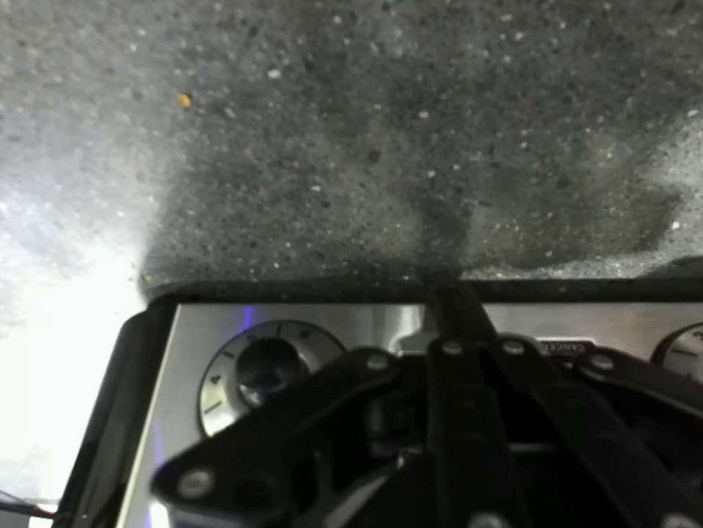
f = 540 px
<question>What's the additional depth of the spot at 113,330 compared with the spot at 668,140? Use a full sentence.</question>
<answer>Taking the spot at 668,140 as the reference, the spot at 113,330 is farther away by 89 millimetres.</answer>
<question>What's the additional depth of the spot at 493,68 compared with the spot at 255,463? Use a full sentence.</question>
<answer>Taking the spot at 255,463 as the reference, the spot at 493,68 is farther away by 40 millimetres.</answer>
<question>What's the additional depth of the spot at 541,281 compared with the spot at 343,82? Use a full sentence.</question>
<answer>Taking the spot at 343,82 as the reference, the spot at 541,281 is farther away by 65 millimetres.</answer>
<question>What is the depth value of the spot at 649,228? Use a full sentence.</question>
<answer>The distance from the camera to the spot at 649,228 is 174 millimetres.</answer>
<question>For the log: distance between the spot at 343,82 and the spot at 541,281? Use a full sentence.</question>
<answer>The actual distance between the spot at 343,82 and the spot at 541,281 is close to 109 millimetres.</answer>
